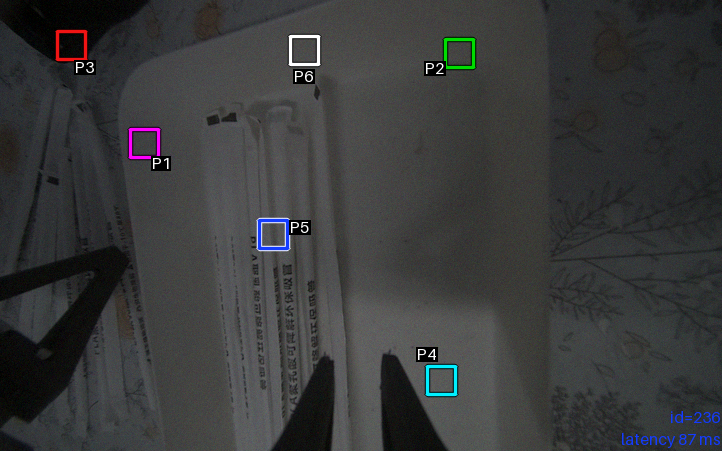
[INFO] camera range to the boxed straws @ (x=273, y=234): 15 cm.
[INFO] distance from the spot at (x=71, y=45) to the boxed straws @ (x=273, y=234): 19 cm.
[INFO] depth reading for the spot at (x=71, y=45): 18 cm.
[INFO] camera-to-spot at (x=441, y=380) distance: 13 cm.
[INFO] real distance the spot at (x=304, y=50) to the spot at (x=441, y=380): 17 cm.
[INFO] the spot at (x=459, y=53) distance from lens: 11 cm.
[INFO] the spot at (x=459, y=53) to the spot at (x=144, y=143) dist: 16 cm.
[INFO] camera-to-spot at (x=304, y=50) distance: 12 cm.
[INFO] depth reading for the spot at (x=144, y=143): 13 cm.
